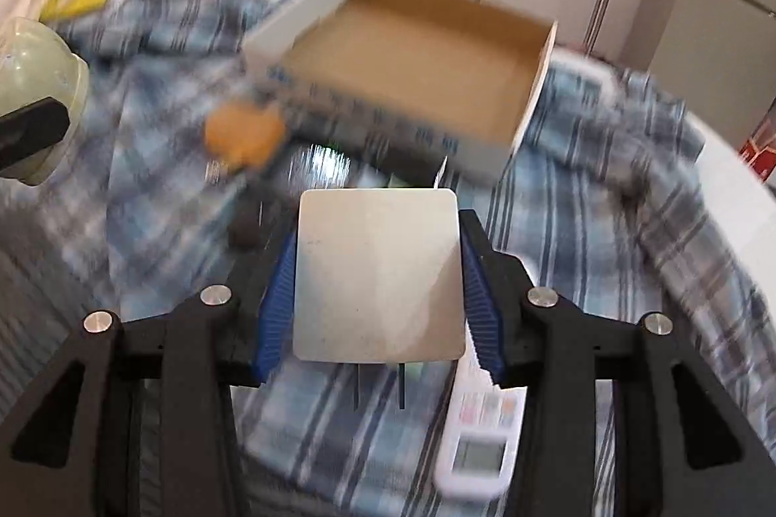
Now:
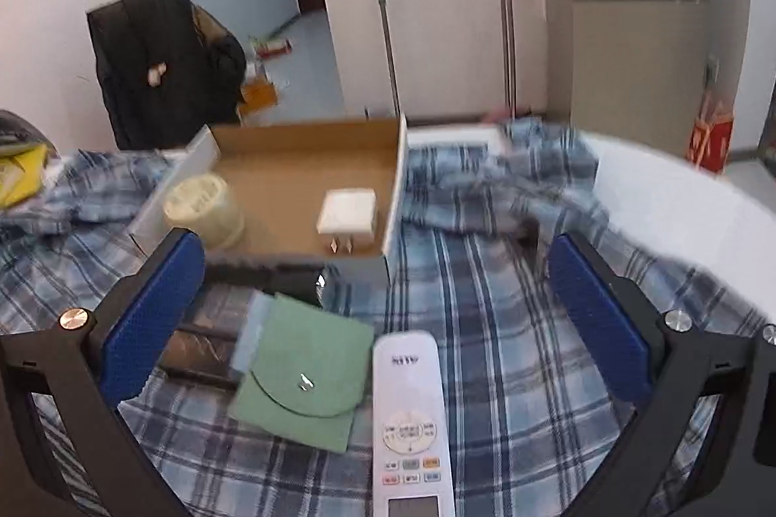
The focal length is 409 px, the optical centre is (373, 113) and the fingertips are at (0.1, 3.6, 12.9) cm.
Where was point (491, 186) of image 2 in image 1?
[613, 130]
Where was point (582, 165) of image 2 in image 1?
[691, 143]
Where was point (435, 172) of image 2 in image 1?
[555, 93]
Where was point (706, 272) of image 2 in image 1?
[761, 296]
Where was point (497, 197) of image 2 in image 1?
[618, 144]
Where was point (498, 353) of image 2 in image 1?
[584, 300]
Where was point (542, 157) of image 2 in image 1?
[658, 119]
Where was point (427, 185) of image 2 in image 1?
[546, 104]
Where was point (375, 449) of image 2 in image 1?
[458, 374]
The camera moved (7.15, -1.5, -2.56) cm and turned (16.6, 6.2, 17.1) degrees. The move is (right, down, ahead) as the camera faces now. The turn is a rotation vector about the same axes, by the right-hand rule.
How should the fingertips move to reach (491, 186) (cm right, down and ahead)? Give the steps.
Same point in image 1: (613, 130)
Lens distortion: too large to triangulate
Estimated depth: about 32.5 cm
Right of the camera: about 9.8 cm
Down from the camera: about 6.0 cm
Offset = (right, down, depth) - fingertips = (9.8, 6.0, 32.5) - (0.1, 3.6, 12.9) = (9.7, 2.4, 19.6) cm
Would closing now pinch that exact spot? no
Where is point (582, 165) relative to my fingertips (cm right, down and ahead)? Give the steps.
Same point in image 1: (691, 143)
Lens distortion: too large to triangulate
Estimated depth: about 32.5 cm
Right of the camera: about 18.4 cm
Down from the camera: about 4.5 cm
Offset = (right, down, depth) - fingertips = (18.4, 4.5, 32.5) - (0.1, 3.6, 12.9) = (18.3, 0.9, 19.6) cm
Would closing now pinch that exact spot? no
